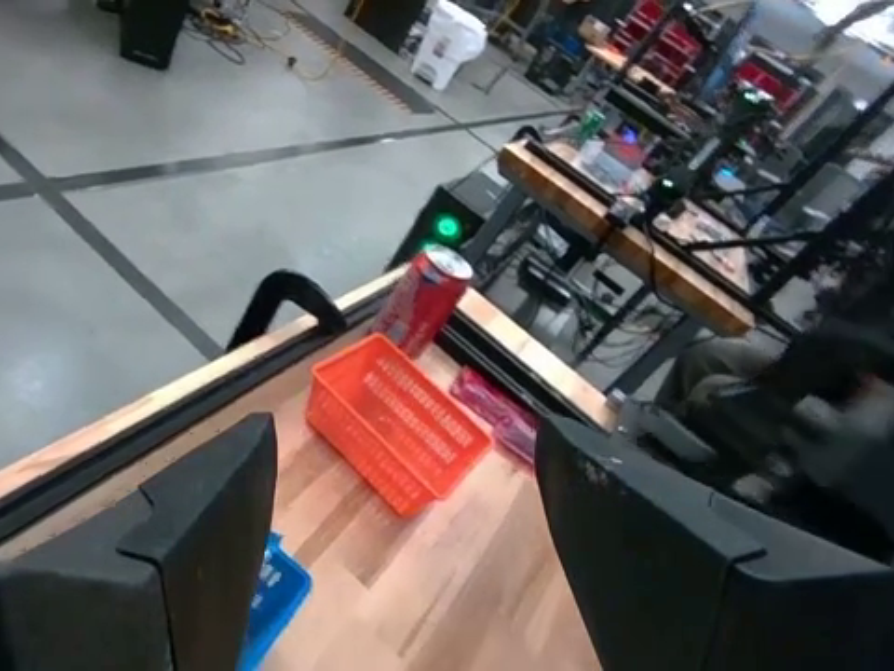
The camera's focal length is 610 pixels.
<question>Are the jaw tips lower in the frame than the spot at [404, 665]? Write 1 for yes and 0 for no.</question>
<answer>0.</answer>
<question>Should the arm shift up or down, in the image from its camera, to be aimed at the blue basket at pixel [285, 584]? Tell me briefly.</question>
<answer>Nudge it down.</answer>
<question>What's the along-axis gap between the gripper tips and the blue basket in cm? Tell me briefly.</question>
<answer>19.8 centimeters or so.</answer>
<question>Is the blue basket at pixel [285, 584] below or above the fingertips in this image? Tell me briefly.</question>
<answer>The blue basket at pixel [285, 584] appears below the fingertips in the image.</answer>
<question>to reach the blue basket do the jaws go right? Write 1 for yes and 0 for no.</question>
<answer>0</answer>
